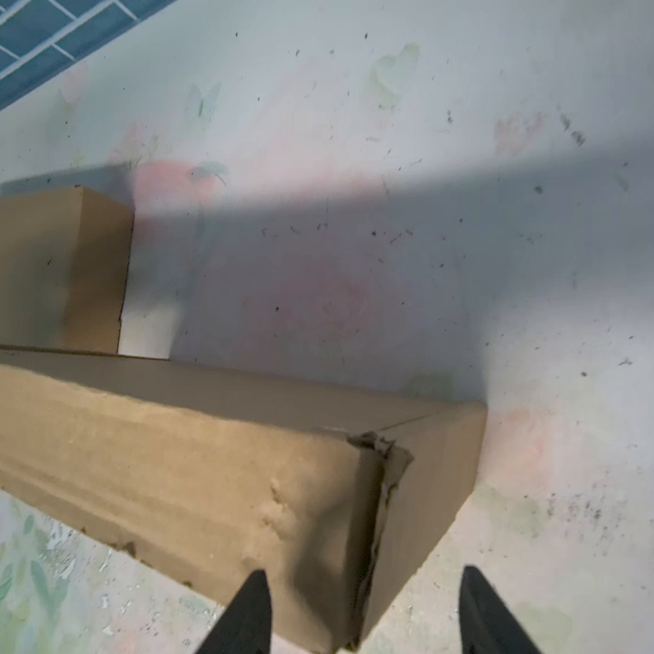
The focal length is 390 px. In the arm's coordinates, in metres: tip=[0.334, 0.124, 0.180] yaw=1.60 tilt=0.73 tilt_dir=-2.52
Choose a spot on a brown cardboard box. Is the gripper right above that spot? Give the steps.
Brown cardboard box: pixel (223, 473)
Spot straight below the gripper: (368, 578)
Offset right in the picture ≈ -0.043 m
Offset up in the picture ≈ 0.023 m
Picture right, in the arm's axes = (cos(yaw), sin(yaw)) = (cos(1.60), sin(1.60)) = (-0.029, 1.000)
Picture up, in the arm's axes = (-sin(yaw), cos(yaw)) = (-1.000, -0.029)
Move = offset right · picture right + offset up · picture up = -0.043 · (-0.029, 1.000) + 0.023 · (-1.000, -0.029) = (-0.022, -0.044) m
New position = tip + move = (0.334, 0.124) + (-0.022, -0.044) = (0.312, 0.080) m
Length of the move = √((-0.022)² + (-0.044)²) = 0.049 m
Lined up (within 0.02 m)? 0.049 ≥ 0.02, so no
